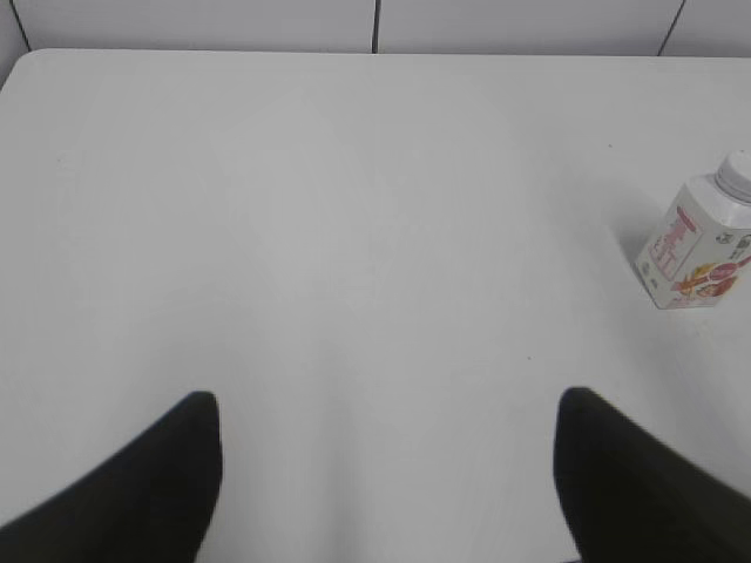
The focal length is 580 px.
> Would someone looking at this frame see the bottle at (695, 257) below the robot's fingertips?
no
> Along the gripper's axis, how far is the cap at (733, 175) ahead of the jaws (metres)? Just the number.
0.292
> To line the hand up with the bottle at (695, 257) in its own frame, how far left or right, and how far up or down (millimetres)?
right: 228, down: 73
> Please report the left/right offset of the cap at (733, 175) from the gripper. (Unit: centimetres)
right: 23.8
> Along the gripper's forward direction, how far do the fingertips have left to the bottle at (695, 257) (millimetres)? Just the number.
299
